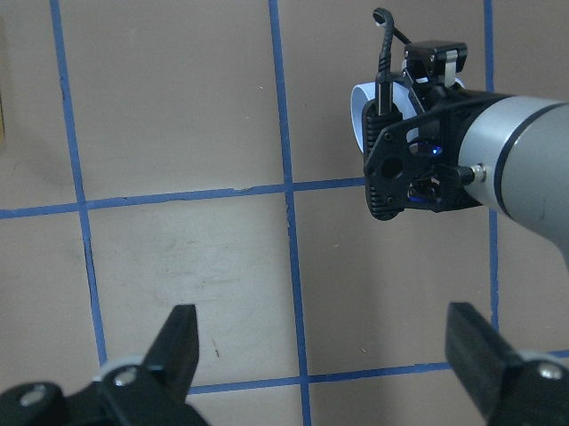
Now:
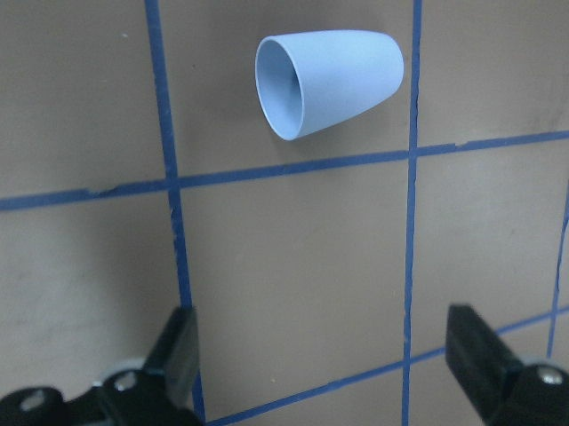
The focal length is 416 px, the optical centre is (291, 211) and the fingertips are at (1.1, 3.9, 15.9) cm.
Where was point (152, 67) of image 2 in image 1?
[278, 107]
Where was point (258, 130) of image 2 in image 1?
[352, 151]
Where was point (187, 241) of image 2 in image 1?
[297, 230]
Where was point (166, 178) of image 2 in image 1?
[285, 183]
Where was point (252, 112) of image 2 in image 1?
[347, 138]
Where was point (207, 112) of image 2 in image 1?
[315, 137]
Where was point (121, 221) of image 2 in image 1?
[253, 212]
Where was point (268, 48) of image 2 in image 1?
[356, 93]
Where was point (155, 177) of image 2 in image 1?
[277, 182]
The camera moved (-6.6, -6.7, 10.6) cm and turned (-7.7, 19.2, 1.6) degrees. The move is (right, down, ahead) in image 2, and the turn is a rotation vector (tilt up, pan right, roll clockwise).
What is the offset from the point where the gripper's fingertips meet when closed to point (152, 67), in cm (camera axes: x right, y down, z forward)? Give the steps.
Same point in image 1: (278, 107)
Lens distortion: small
Corrected for the turn = (278, 107) rotated by (7.7, -19.2, -1.6) degrees = (123, 37)
Shift in y = 37 - 67 = -30 px
Pixels from centre = 37 - 211 = -174 px
Depth = (focal length * move down - pixels from centre * move ahead) / shift = (416 * (-6.7) - (-174) * 10.6) / (-30) = (-2787.2 - (-1844.4)) / (-30) = -942.8 / (-30) = 31.4 cm
Right of the camera = (x - centre x) * depth / focal length = (152 - 291) * 31.4 / 416 = -10.5 cm
Down from the camera = (y - centre y) * depth / focal length = (67 - 211) * 31.4 / 416 = -10.9 cm
Offset = (right, down, depth) - fingertips = (-10.5, -10.9, 31.4) - (1.1, 3.9, 15.9) = (-11.6, -14.8, 15.5) cm
Between the fingers? no
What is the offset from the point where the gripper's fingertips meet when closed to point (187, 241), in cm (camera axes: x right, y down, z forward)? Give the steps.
Same point in image 1: (297, 230)
Lens distortion: small
Corrected for the turn = (297, 230) rotated by (7.7, -19.2, -1.6) degrees = (152, 175)
Shift in y = 175 - 241 = -66 px
Pixels from centre = 175 - 211 = -36 px
Depth = (focal length * move down - pixels from centre * move ahead) / shift = (416 * (-6.7) - (-36) * 10.6) / (-66) = (-2787.2 - (-381.6)) / (-66) = -2405.6 / (-66) = 36.4 cm
Right of the camera = (x - centre x) * depth / focal length = (187 - 291) * 36.4 / 416 = -9.1 cm
Down from the camera = (y - centre y) * depth / focal length = (241 - 211) * 36.4 / 416 = 2.6 cm
Offset = (right, down, depth) - fingertips = (-9.1, 2.6, 36.4) - (1.1, 3.9, 15.9) = (-10.2, -1.3, 20.5) cm
Between the fingers? no
